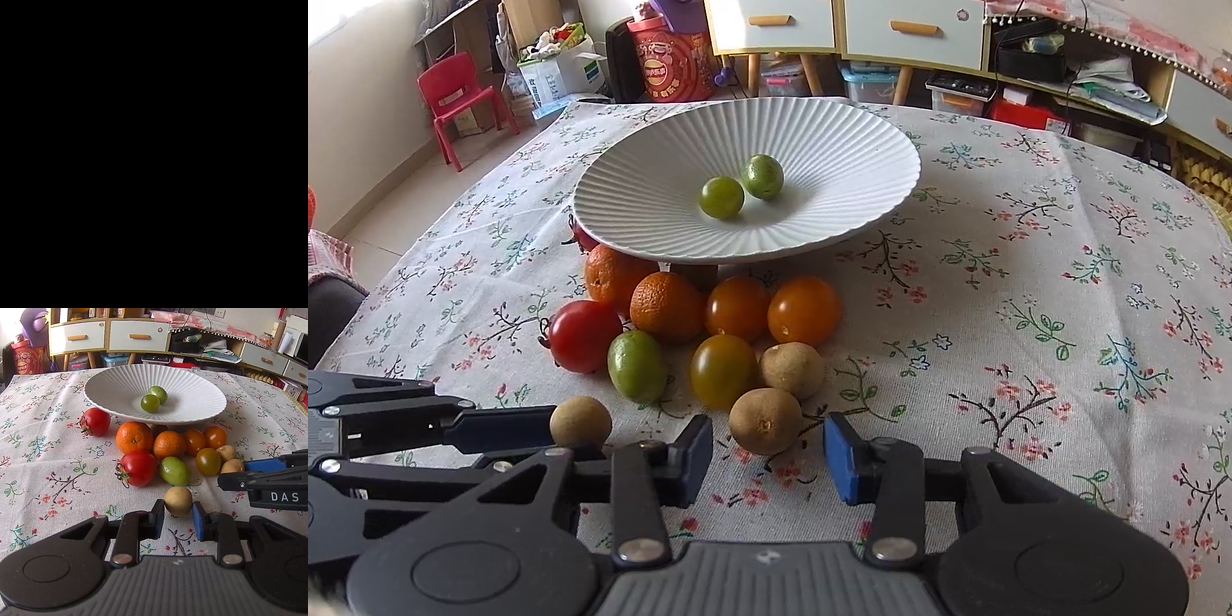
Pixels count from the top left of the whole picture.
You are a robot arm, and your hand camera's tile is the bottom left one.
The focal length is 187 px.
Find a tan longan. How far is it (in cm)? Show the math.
Position in the image: (178, 500)
Opposite edges: (176, 486), (181, 516)
Span in pixels = sqrt((181 - 176)^2 + (516 - 486)^2) = 30 px
Physical span: about 2.5 cm
Depth = focal length * physical span / span in pixels = 187 * 2.5 / 30 = 15.6 cm
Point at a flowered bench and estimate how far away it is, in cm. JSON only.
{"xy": [33, 466], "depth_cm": 17.2}
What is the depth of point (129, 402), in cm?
27.1
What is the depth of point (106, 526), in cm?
8.9
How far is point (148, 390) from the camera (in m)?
0.281
